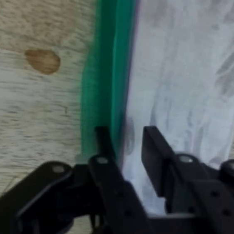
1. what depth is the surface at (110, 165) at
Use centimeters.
12.5 cm
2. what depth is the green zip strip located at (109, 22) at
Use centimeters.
14.9 cm
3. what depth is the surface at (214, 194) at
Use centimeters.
10.2 cm
